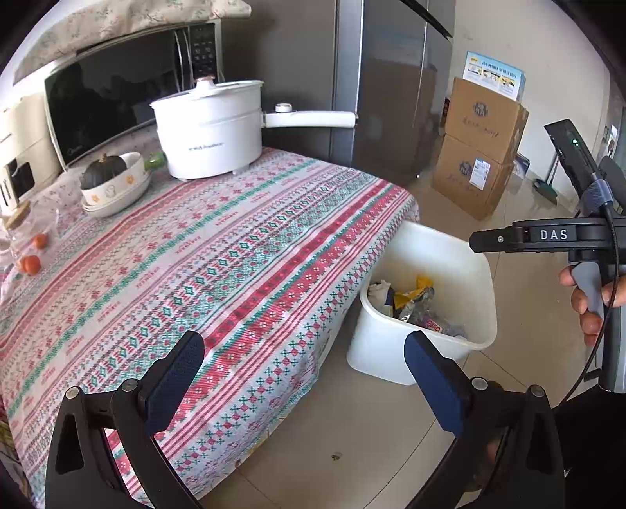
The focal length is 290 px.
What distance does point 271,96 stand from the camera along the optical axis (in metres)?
0.609

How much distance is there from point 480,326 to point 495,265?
2.092 ft

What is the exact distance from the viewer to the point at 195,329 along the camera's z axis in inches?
8.60

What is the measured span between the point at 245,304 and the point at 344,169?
35.0 centimetres

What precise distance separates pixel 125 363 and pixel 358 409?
436 mm

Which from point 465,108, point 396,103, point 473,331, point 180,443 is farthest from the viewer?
point 465,108

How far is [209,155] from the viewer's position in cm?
38.3

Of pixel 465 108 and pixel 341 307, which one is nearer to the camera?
pixel 341 307

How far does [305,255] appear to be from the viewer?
0.945 feet

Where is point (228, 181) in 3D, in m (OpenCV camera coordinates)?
(-0.148, -0.159, 0.425)

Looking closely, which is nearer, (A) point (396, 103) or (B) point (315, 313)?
(B) point (315, 313)

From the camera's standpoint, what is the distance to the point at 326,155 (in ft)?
2.052

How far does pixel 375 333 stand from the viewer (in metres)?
0.325

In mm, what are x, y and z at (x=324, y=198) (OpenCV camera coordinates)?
(30, -105, 377)

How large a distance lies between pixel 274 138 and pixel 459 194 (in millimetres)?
883

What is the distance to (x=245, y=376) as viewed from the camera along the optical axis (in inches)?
7.33

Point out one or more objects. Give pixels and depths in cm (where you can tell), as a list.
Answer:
- white plastic bin [473,274]: 38.6 cm
- dark squash [101,171]
- white electric pot [207,129]: 34.8 cm

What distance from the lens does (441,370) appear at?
66 mm
